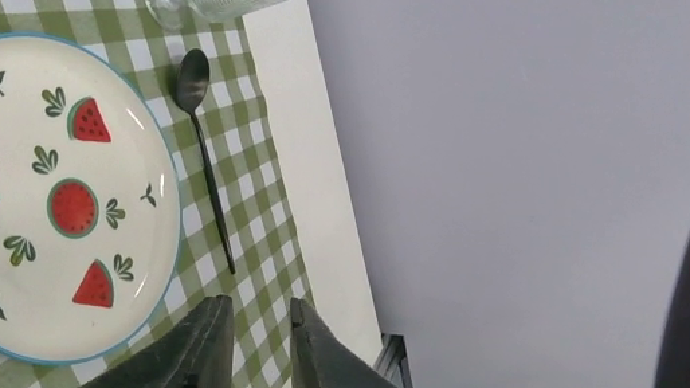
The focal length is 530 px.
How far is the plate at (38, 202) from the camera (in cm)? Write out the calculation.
Real size ~ 19.8 cm
Opposite edges: (37, 34), (37, 361)
Size in the image = 361 - 34 = 327 px
Distance from the camera = focal length * real size / size in the image = 530 * 19.8 / 327 = 32.1 cm
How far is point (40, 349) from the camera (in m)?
0.313
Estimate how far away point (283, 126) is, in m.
0.627
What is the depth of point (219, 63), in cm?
51.9
